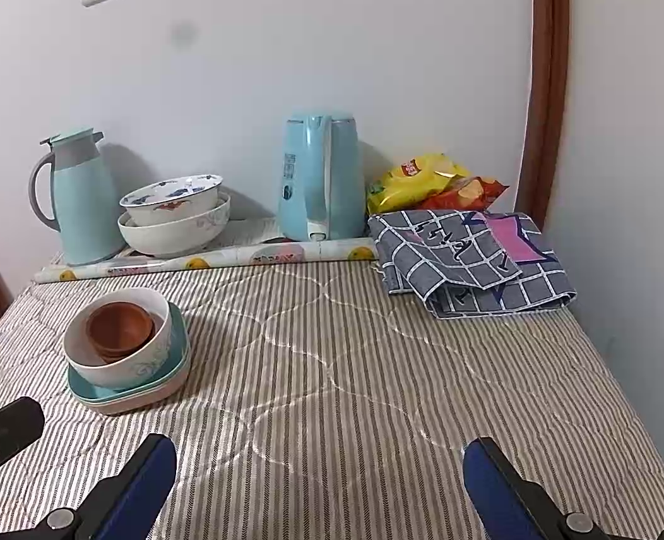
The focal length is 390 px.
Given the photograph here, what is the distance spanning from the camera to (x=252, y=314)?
0.48m

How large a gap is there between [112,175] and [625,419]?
90.9 cm

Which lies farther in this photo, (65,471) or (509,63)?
(509,63)

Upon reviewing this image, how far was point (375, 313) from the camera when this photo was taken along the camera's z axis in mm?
481

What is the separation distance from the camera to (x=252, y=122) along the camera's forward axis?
2.180 ft

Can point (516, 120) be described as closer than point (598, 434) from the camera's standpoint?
No

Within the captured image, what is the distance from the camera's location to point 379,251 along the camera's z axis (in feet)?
1.78

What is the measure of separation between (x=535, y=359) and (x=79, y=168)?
0.73 metres

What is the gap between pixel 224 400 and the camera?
0.36m

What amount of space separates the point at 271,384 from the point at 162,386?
110mm

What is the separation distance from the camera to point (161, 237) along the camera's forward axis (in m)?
0.54

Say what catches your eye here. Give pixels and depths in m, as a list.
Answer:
- striped quilted cloth (376,409): 0.348 m
- folded checked cloth (471,263): 0.515 m
- light blue thermos jug (79,200): 0.559 m
- blue kettle (319,175): 0.513 m
- white bowl (127,372): 0.312 m

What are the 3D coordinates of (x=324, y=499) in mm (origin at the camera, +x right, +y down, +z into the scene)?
(-5, 178, 267)

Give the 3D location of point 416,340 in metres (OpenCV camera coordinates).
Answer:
(0.098, 0.079, 0.433)

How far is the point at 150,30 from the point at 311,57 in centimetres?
29.9

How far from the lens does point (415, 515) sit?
0.25 metres

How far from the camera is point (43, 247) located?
0.72 m

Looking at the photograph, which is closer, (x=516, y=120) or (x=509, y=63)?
(x=509, y=63)
